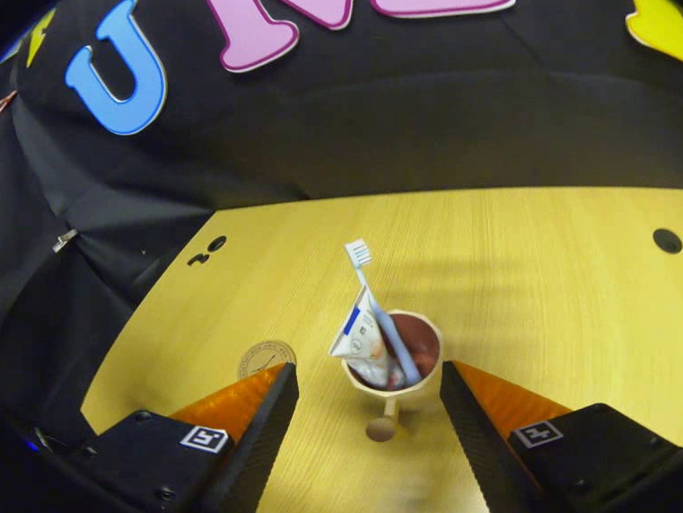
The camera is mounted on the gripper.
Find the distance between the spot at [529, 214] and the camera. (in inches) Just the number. 13.7
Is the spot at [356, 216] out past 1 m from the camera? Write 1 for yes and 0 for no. 0
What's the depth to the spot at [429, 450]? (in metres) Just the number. 0.197
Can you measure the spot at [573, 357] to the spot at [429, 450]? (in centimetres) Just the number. 16.9
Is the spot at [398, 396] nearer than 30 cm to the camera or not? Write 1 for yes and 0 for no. 1
